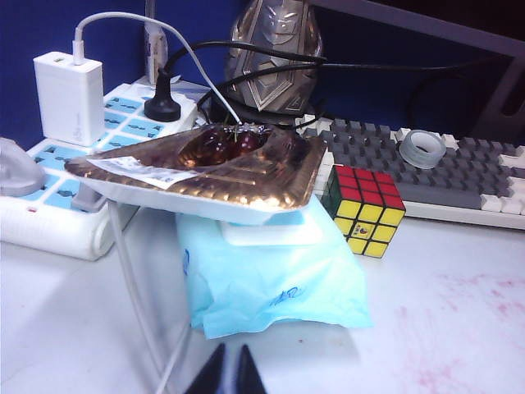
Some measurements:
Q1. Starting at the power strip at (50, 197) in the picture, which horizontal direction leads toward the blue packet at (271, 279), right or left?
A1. right

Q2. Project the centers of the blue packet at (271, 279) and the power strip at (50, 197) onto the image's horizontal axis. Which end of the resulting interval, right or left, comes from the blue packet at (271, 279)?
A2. right

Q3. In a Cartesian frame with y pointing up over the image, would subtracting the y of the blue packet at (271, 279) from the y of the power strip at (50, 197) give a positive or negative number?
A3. positive

